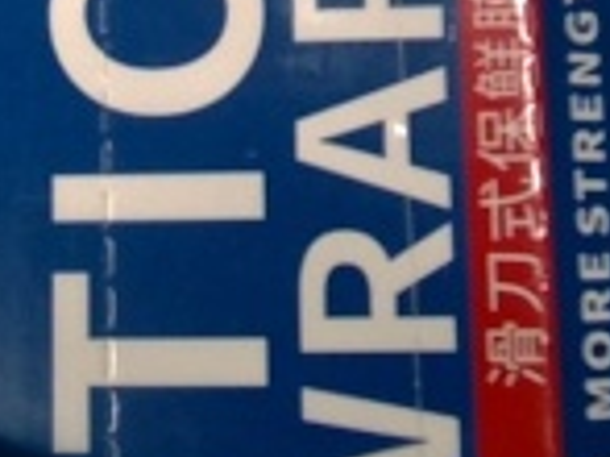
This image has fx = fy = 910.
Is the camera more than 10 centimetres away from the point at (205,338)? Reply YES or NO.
NO.
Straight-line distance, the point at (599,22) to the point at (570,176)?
They're about 1.2 centimetres apart.
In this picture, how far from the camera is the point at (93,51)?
Roughly 6.8 centimetres from the viewpoint.
